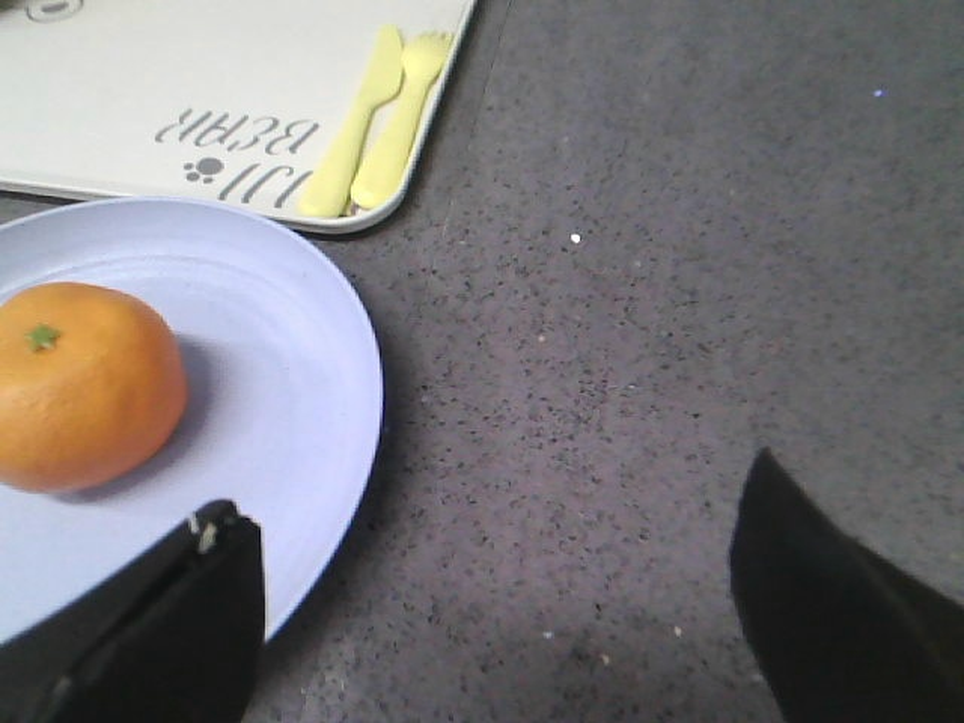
### The orange — left of the gripper or not? Reply YES or NO.
YES

### how do i move the hand so it points straight at the yellow knife seen at (323, 199), left/right and up/down
The offset is 3.1 inches to the left and 0.4 inches up.

### Could you work out how far sideways the hand needs to shift to line up with the plate seen at (276, 436)?
About 3.2 inches to the left.

### How deep is the plate seen at (276, 436) relative to the fingertips, in the gripper's pointing direction?
Around 6.1 inches forward.

### The yellow knife seen at (323, 199): still ahead of the fingertips after they advance 7 inches in the direction they face? Reply YES or NO.
YES

### The orange: how far in front of the fingers, along the direction the hand points?
Approx. 4.9 inches.

